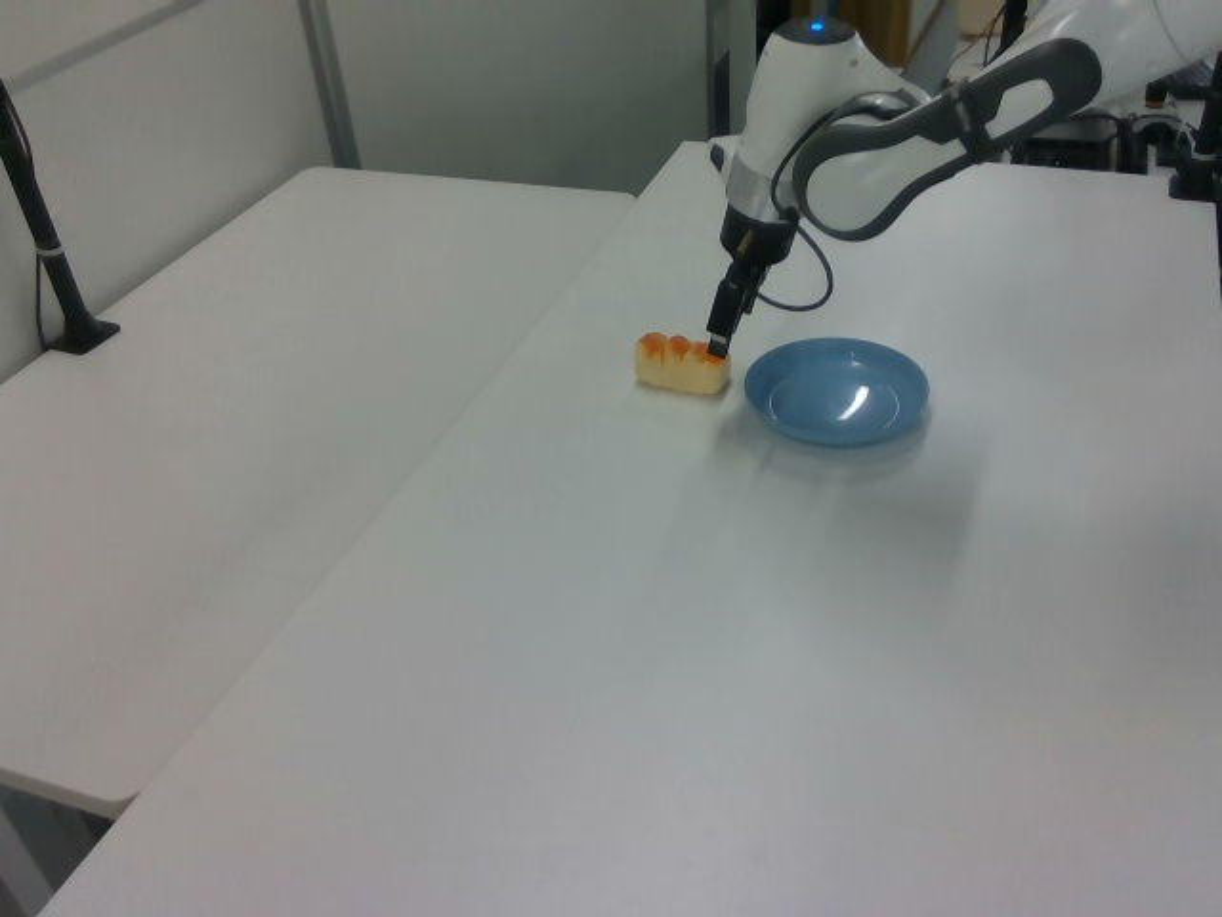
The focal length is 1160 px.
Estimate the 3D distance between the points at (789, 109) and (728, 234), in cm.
15.7
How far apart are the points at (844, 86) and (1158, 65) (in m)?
0.259
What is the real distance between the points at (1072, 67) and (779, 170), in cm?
28.4
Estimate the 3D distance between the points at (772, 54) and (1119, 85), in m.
0.294
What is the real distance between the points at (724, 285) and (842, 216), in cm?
19.5
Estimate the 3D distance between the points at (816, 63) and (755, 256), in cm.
20.8
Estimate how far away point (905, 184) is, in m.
0.966
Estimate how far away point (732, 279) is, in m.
1.174
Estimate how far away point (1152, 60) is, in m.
0.888
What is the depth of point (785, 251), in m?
1.175
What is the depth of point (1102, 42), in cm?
88.2
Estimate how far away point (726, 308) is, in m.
1.176
